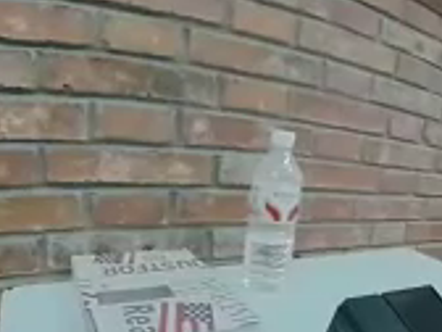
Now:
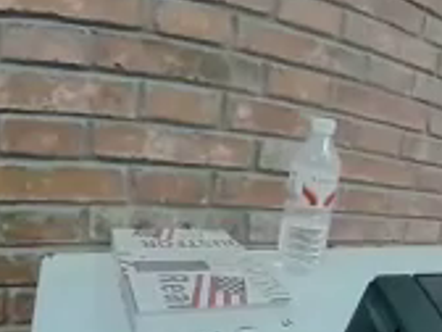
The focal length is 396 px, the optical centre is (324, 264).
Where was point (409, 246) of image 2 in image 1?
[375, 250]
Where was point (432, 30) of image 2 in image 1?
[389, 32]
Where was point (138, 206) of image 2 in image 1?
[96, 231]
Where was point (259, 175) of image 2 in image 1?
[219, 190]
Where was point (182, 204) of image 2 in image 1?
[142, 225]
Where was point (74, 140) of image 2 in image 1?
[26, 168]
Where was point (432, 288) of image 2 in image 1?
[402, 306]
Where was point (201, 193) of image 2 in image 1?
[161, 213]
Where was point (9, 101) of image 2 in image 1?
out of view
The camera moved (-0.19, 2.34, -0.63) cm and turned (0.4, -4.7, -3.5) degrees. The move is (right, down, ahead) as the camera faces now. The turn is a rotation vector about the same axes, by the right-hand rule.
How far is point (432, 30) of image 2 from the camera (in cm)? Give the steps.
Match in image 1: (389, 32)
Lens distortion: too large to triangulate
Depth by eye ≈ 70.3 cm
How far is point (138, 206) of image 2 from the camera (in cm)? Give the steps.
Match in image 1: (96, 231)
Lens distortion: too large to triangulate
Depth by eye ≈ 53.9 cm
